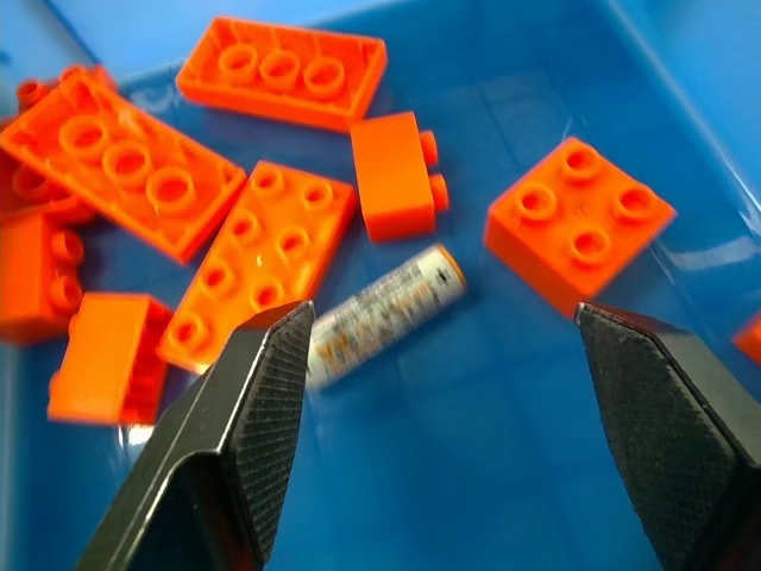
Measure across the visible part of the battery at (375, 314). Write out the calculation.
Actual span ≈ 1.4 cm
Edge pixels: (360, 292), (393, 342)
Apparent span = √((393 − 360)² + (342 − 292)²) = 60 px
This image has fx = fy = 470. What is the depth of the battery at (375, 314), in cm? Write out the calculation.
Distance = focal length × actual span ÷ apparent span = 470 × 1.4 ÷ 60 = 11.0 cm
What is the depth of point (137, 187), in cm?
12.4
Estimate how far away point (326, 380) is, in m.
0.113
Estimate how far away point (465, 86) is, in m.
0.147
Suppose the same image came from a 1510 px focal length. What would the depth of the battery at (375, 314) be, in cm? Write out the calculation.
Distance = focal length × actual span ÷ apparent span = 1510 × 1.4 ÷ 60 = 35.2 cm
